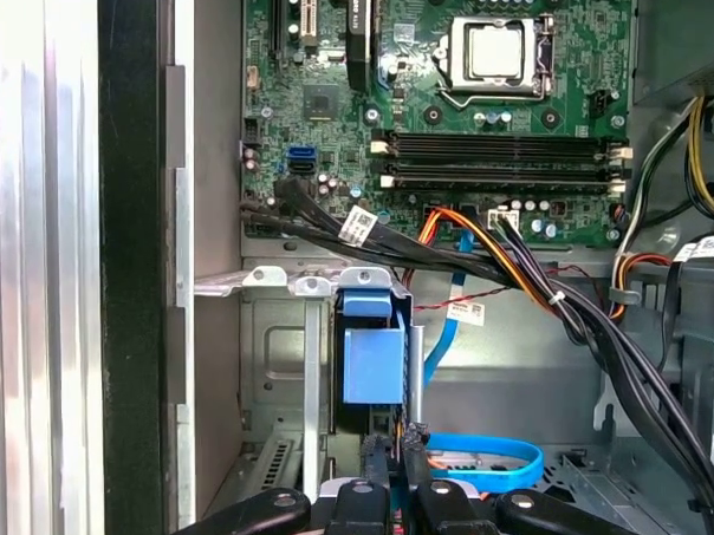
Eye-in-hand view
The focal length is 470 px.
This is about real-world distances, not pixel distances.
Please determine how far apart the spot at (142,360) and the spot at (452,229) are. Roughly is fine. 8 in
Work out how far the spot at (452,229) is from the camera's viewpoint. Roughly is fine. 12 in
need distance the spot at (584,240) to the spot at (17,160)
Roughly is fine. 15 in
Is the gap between the camera and the spot at (17,160) smaller than 7 in? No
Work out how far the spot at (681,70) is from the camera's viewpoint. Roughly is fine. 10 in
I'm wondering how far the spot at (681,70) is from the spot at (289,404). Roughly is fine. 12 in
Depth estimate for the spot at (584,240), please. Roughly is fine. 12 in
